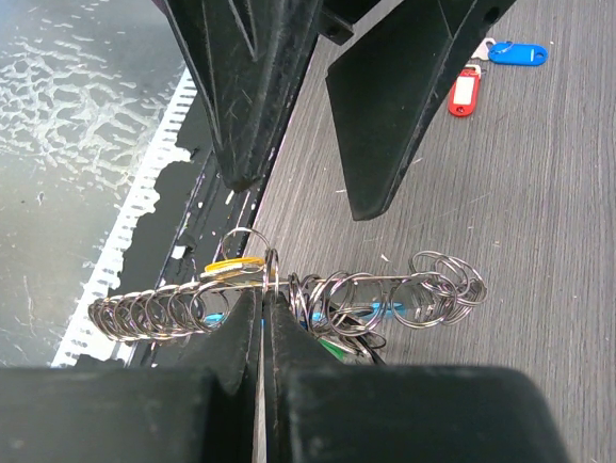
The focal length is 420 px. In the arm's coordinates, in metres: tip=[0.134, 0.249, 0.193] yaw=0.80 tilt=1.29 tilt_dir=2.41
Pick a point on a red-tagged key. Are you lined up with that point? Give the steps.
Red-tagged key: at (465, 94)
Spot straight below the gripper: (300, 369)
Gap right in the picture ≈ 0.155 m
Gap up in the picture ≈ 0.232 m
Picture right, in the arm's axes = (cos(yaw), sin(yaw)) = (cos(0.80), sin(0.80)) = (0.697, 0.717)
Picture up, in the arm's axes = (-sin(yaw), cos(yaw)) = (-0.717, 0.697)
Move = gap right × picture right + gap up × picture up = 0.155 × (0.697, 0.717) + 0.232 × (-0.717, 0.697) = (-0.058, 0.273) m
Target = tip + move = (0.134, 0.249) + (-0.058, 0.273) = (0.076, 0.522) m
Length of the move = √((-0.058)² + 0.273²) = 0.279 m
Lined up (within 0.02 m)? 0.279 ≥ 0.02, so no
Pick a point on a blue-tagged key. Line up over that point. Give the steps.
Blue-tagged key: at (518, 53)
Spot straight below the gripper: (300, 369)
Gap right in the picture ≈ 0.209 m
Gap up in the picture ≈ 0.271 m
Picture right, in the arm's axes = (cos(yaw), sin(yaw)) = (cos(0.80), sin(0.80)) = (0.697, 0.717)
Picture up, in the arm's axes = (-sin(yaw), cos(yaw)) = (-0.717, 0.697)
Move = gap right × picture right + gap up × picture up = 0.209 × (0.697, 0.717) + 0.271 × (-0.717, 0.697) = (-0.049, 0.339) m
Target = tip + move = (0.134, 0.249) + (-0.049, 0.339) = (0.085, 0.588) m
Length of the move = √((-0.049)² + 0.339²) = 0.343 m
Lined up before the move (within 0.02 m)? 0.343 ≥ 0.02, so no
